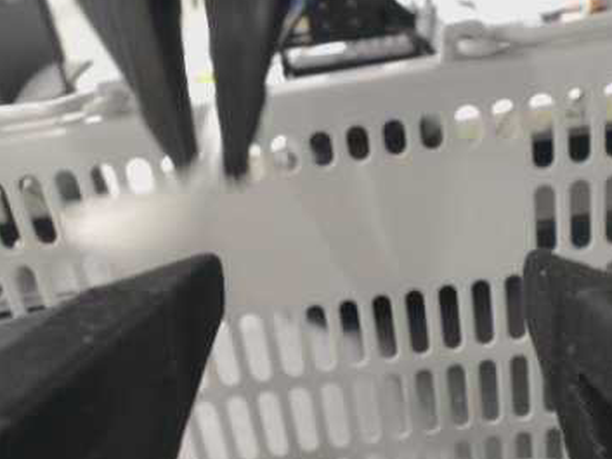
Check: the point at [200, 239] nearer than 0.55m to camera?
yes
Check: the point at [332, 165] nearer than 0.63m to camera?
yes
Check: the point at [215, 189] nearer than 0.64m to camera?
yes
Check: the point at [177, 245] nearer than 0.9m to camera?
yes
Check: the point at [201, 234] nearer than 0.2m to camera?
no
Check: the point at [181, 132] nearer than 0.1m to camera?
no
